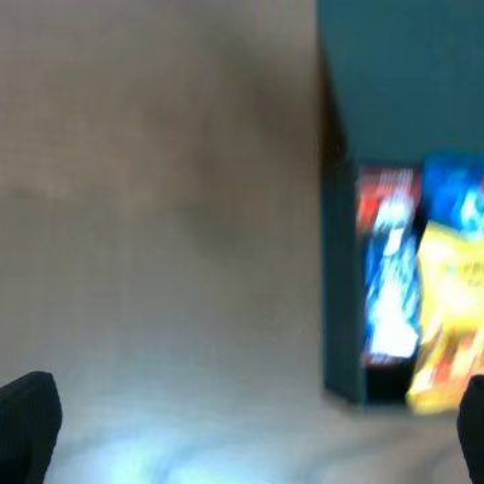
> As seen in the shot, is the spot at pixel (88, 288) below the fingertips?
no
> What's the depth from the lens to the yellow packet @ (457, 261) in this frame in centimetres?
30.6 cm
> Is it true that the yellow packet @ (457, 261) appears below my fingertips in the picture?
no
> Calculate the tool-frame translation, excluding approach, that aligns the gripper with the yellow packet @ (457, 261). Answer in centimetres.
14.2 cm to the right and 7.4 cm down
